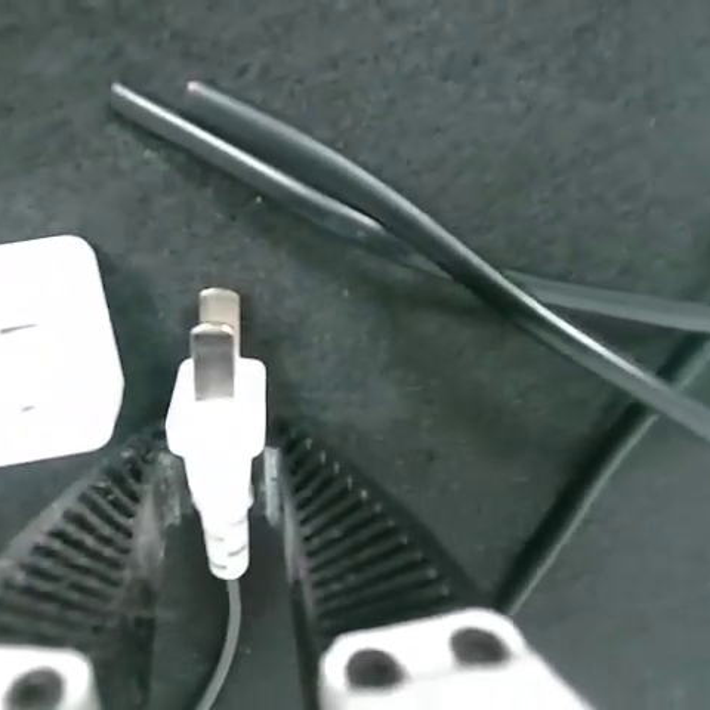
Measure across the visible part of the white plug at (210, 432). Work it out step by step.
True size ≈ 1.6 cm
Endpoints: (165, 426), (264, 439)
Size in pixels = sqrt((264 - 165)^2 + (439 - 426)^2) = 100 px
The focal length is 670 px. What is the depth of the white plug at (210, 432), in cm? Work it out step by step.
Depth = focal length * true size / size in pixels = 670 * 1.6 / 100 = 10.7 cm
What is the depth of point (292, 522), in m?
0.103
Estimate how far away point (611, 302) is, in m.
0.115
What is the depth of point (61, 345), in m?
0.094
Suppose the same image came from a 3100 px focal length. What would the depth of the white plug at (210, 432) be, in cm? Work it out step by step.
Depth = focal length * true size / size in pixels = 3100 * 1.6 / 100 = 49.6 cm
